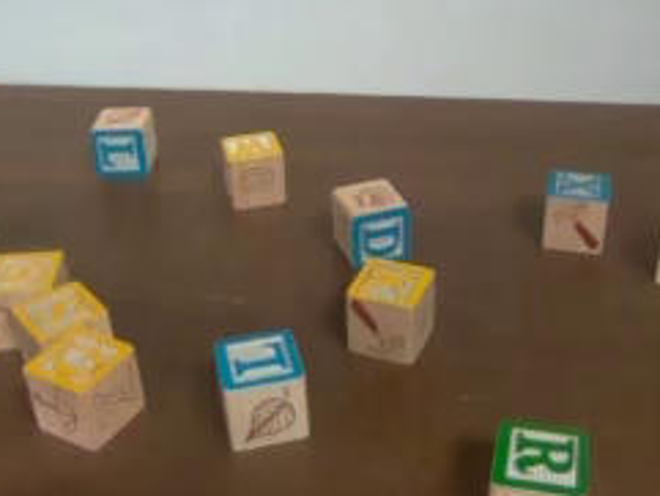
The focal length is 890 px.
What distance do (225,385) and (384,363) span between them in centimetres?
8.3

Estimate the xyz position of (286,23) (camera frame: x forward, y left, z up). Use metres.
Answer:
(0.606, 0.029, 0.155)

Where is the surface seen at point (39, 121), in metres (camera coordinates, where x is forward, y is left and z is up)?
(0.604, 0.194, 0.085)

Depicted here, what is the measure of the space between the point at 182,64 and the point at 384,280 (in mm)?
322

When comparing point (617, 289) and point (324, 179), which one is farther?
point (324, 179)

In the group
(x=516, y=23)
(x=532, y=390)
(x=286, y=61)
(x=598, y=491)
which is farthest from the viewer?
(x=286, y=61)

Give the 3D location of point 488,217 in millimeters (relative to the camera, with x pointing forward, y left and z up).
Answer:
(480, -87, 17)

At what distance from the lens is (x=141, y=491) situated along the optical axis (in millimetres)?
328

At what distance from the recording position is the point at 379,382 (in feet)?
1.217

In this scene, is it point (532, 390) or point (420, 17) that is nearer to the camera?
point (532, 390)

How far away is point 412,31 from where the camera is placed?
59.7 cm

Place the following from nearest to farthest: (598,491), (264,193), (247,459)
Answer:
1. (598,491)
2. (247,459)
3. (264,193)

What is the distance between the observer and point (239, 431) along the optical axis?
0.335 metres

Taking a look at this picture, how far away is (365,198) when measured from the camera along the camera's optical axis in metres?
0.437

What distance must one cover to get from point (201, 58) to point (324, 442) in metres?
0.365

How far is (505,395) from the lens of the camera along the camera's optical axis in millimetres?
361

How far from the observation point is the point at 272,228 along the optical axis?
18.86 inches

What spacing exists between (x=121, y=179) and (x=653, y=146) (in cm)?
32.6

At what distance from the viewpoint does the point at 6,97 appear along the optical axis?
64.3 centimetres

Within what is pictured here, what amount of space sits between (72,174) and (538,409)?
1.050 ft

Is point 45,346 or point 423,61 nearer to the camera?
point 45,346

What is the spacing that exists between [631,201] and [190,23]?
32.2cm

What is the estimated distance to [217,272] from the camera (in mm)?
445
